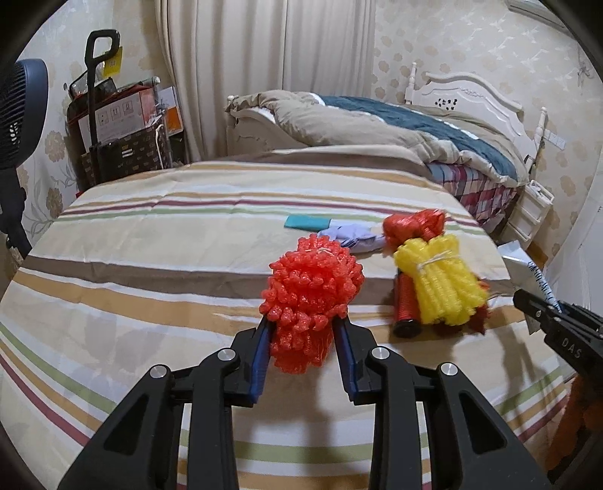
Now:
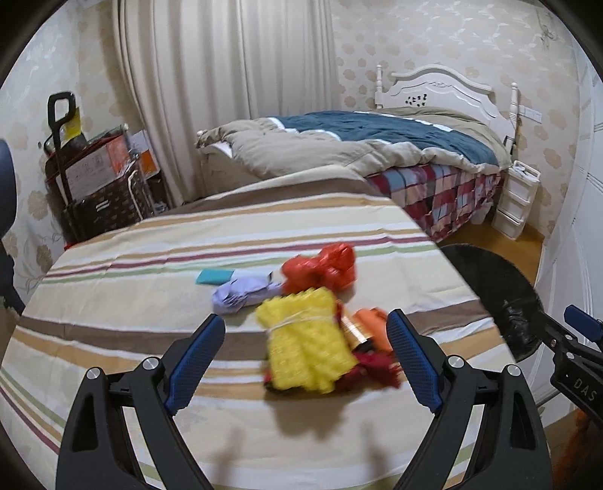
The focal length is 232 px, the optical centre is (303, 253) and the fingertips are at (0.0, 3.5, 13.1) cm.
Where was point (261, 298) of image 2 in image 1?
[369, 247]
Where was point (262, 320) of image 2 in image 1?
[411, 256]
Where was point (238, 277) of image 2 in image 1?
[341, 224]
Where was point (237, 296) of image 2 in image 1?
[351, 241]
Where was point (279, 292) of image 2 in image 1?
[382, 244]
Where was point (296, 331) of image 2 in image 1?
[446, 267]
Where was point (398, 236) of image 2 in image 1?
[457, 218]
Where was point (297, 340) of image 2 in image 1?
[447, 275]
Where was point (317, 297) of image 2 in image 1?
[450, 243]
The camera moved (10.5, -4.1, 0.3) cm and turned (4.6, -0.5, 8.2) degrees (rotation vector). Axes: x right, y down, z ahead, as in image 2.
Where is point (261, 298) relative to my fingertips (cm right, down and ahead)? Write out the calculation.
Match in image 1: (369, 247)
Lens distortion: small
Without the rotation = (369, 247) rotated by (-4.6, 0.5, -8.2) degrees = (371, 256)
Disparity in x = 371 − 261 = 110 px
Pixels from centre = 371 − 303 = 68 px
Depth = (focal length × move right − pixels from centre × move ahead) ÷ disparity = (232 × 10.5 − 68 × 0.3) ÷ 110 = (2436 − 20.4) ÷ 110 = 2415.6 ÷ 110 = 22.0 cm
Right of the camera = (x − centre x) × depth ÷ focal length = (261 − 303) × 22.0 ÷ 232 = -4.0 cm
Down from the camera = (y − centre y) × depth ÷ focal length = (298 − 253) × 22.0 ÷ 232 = 4.3 cm
From the fingertips = (right, down, depth) − fingertips = (-4.0, 4.3, 22.0) − (0.0, 3.5, 13.1) = (-4.0, 0.8, 8.9) cm
Between the fingers? no
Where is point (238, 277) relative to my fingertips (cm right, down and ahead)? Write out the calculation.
Match in image 1: (341, 224)
Lens distortion: small
Without the rotation = (341, 224) rotated by (-4.6, 0.5, -8.2) degrees = (340, 237)
Disparity in x = 340 − 238 = 102 px
Pixels from centre = 340 − 303 = 37 px
Depth = (focal length × move right − pixels from centre × move ahead) ÷ disparity = (232 × 10.5 − 37 × 0.3) ÷ 102 = (2436 − 11.1) ÷ 102 = 2424.9 ÷ 102 = 23.8 cm
Right of the camera = (x − centre x) × depth ÷ focal length = (238 − 303) × 23.8 ÷ 232 = -6.7 cm
Down from the camera = (y − centre y) × depth ÷ focal length = (277 − 253) × 23.8 ÷ 232 = 2.5 cm
From the fingertips = (right, down, depth) − fingertips = (-6.7, 2.5, 23.8) − (0.0, 3.5, 13.1) = (-6.7, -1.0, 10.7) cm
Between the fingers? no
